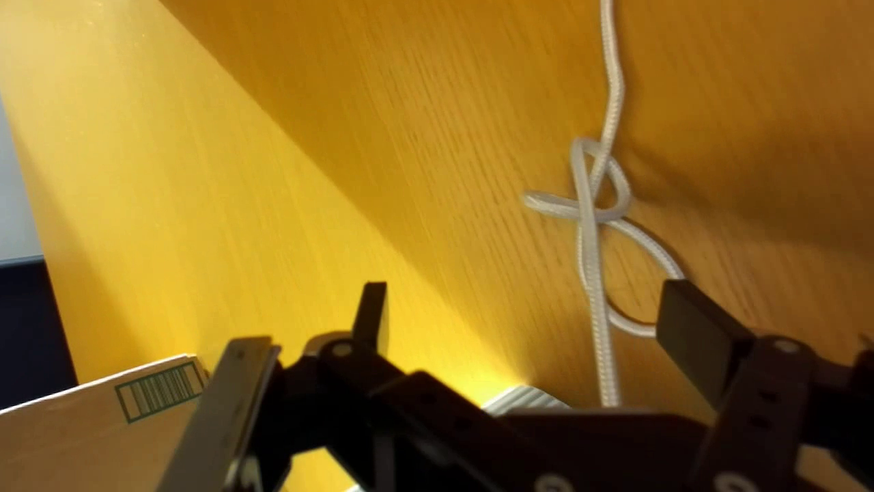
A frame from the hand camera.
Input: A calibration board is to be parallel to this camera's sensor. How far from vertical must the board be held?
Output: around 52 degrees
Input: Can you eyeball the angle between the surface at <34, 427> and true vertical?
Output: around 4 degrees
